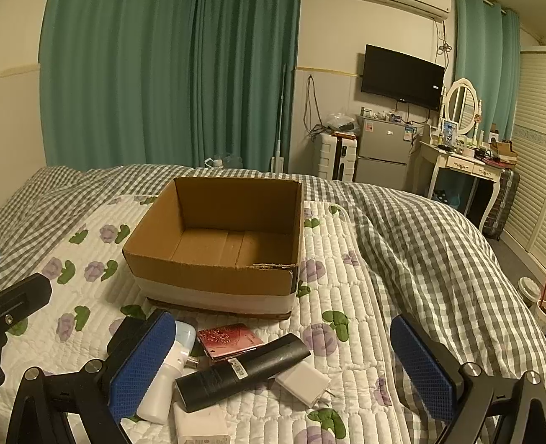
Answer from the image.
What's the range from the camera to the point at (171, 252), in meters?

About 0.424 meters.

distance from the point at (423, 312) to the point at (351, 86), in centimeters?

~212.7 centimeters

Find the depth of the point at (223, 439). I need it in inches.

I'd say 6.8 inches.

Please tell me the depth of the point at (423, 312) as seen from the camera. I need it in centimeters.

The camera is 26.4 centimeters from the point at (423, 312).

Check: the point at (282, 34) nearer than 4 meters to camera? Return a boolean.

true

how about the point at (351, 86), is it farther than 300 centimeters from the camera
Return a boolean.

false

